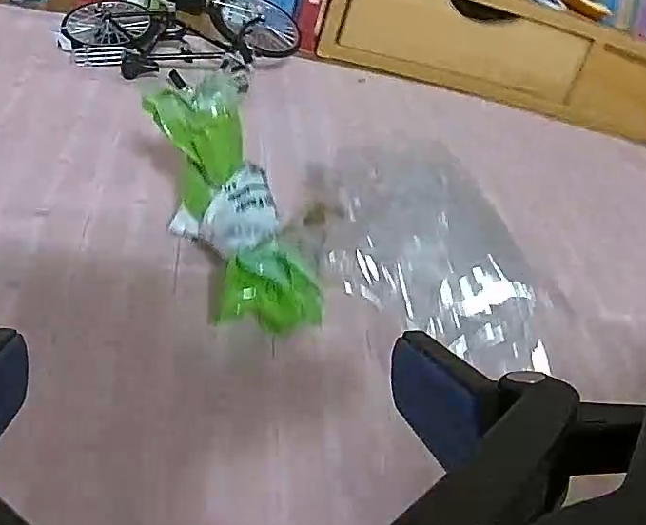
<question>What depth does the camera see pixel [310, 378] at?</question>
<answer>Depth: 11.3 in.</answer>
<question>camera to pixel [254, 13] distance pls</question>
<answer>Estimated at 19.4 in.</answer>
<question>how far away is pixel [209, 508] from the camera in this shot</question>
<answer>Maybe 9.0 in.</answer>
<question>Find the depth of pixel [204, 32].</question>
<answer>21.0 in, roughly.</answer>
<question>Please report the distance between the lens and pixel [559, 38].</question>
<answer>Its depth is about 23.5 in.</answer>
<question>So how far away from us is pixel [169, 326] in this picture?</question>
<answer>Roughly 11.2 in from the viewpoint.</answer>
